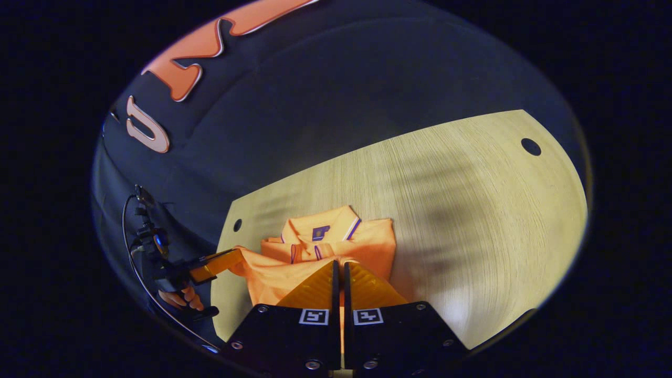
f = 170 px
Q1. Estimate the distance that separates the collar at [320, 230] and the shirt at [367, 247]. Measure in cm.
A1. ~10.3 cm.

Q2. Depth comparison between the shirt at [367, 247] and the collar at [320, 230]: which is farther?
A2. The collar.

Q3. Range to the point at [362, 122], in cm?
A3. ~30.4 cm.

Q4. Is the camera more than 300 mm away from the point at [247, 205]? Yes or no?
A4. Yes.

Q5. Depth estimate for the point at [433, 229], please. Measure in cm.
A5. ~19.6 cm.

